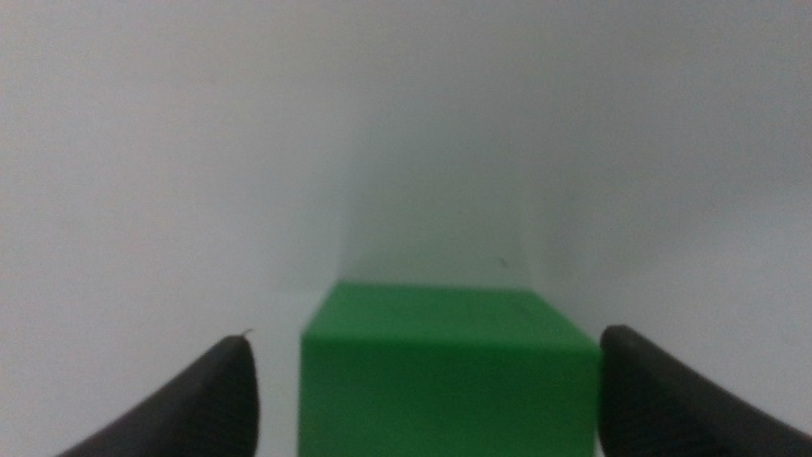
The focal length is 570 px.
the green cube at 449,372 left/right from fingers: right by 0.3 cm
